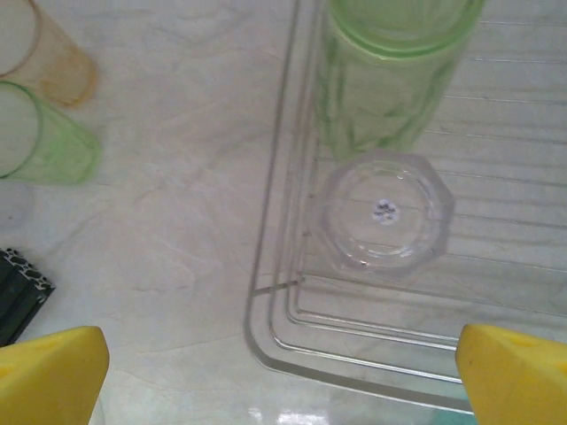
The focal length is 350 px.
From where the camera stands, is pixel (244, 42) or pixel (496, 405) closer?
Pixel (496, 405).
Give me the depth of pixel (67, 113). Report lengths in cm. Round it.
Around 33cm.
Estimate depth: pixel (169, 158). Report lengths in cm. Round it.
Around 31cm.
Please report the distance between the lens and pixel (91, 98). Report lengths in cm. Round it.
Around 33cm.
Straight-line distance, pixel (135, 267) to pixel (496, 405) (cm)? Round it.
Around 29cm.
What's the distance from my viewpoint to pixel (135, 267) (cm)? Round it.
Around 31cm.
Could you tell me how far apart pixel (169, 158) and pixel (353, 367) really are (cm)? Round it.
Around 24cm.
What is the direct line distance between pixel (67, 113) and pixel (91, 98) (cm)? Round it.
Around 3cm.
